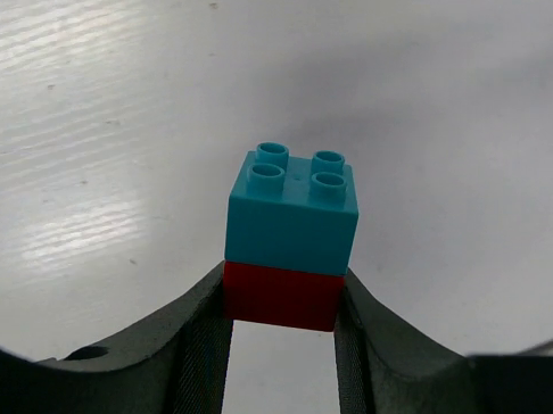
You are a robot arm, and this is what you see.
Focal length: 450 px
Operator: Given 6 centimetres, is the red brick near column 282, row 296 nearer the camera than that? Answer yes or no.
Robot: No.
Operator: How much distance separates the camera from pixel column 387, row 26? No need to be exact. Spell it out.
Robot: Twenty-four centimetres.
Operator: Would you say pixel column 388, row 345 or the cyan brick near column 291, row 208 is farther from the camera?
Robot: The cyan brick near column 291, row 208.
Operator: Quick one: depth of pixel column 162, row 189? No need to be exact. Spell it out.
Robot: Twenty-four centimetres.
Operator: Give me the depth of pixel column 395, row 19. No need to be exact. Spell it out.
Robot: Twenty-four centimetres.
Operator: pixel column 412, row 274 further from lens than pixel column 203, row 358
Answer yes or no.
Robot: Yes.
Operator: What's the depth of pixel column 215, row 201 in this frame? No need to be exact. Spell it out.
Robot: Twenty-five centimetres.
